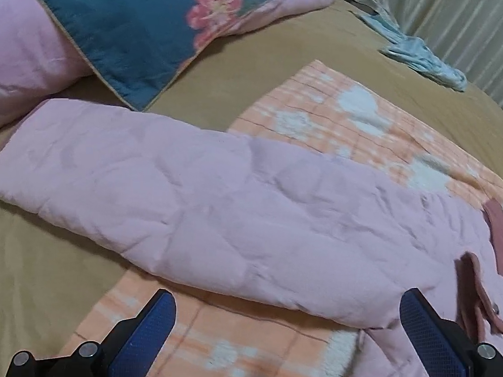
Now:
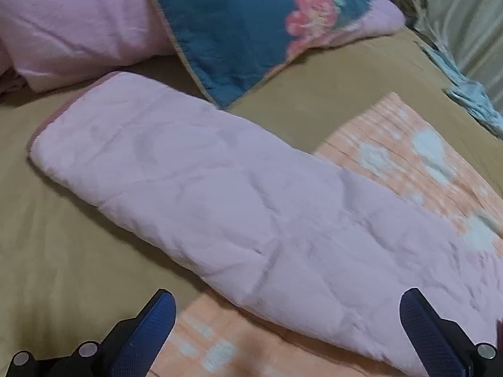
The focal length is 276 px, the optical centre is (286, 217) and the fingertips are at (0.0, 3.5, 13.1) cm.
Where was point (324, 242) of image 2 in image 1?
[225, 204]
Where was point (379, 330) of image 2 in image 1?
[286, 278]
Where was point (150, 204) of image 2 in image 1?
[72, 200]
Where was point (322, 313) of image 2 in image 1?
[224, 267]
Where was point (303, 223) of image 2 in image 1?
[206, 192]
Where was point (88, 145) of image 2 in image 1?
[27, 166]
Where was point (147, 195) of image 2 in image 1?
[69, 193]
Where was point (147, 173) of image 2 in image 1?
[69, 177]
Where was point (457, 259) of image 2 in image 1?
[387, 201]
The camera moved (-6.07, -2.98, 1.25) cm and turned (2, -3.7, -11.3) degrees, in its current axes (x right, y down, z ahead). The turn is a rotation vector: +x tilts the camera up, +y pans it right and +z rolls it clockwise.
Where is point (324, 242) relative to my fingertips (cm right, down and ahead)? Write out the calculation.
In image 1: (225, 204)
Lens distortion: small
Corrected for the turn = (225, 204) rotated by (-2, 3.7, 11.3) degrees = (246, 204)
Parallax in x = 246 - 324 = -78 px
Pixels from centre = 246 - 286 = -40 px
Depth = (focal length * move right - pixels from centre * move ahead) / parallax = (276 * (-6.07) - (-40) * 1.25) / (-78) = (-1675.32 - (-50)) / (-78) = -1625.32 / (-78) = 20.8 cm
Right of the camera = (x - centre x) * depth / focal length = (324 - 286) * 20.8 / 276 = 2.9 cm
Down from the camera = (y - centre y) * depth / focal length = (242 - 217) * 20.8 / 276 = 1.9 cm
From the fingertips = (right, down, depth) - fingertips = (2.9, 1.9, 20.8) - (0.0, 3.5, 13.1) = (2.9, -1.6, 7.7) cm
Would closing now pinch that exact spot? no
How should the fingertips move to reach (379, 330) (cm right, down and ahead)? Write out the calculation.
In image 1: (286, 278)
Lens distortion: too large to triangulate
Depth by eye ~ 17.5 cm
Right of the camera ~ 6.5 cm
Down from the camera ~ 8.0 cm
From the fingertips = (right, down, depth) - fingertips = (6.5, 8.0, 17.5) - (0.0, 3.5, 13.1) = (6.5, 4.5, 4.4) cm
Would closing now pinch that exact spot? no
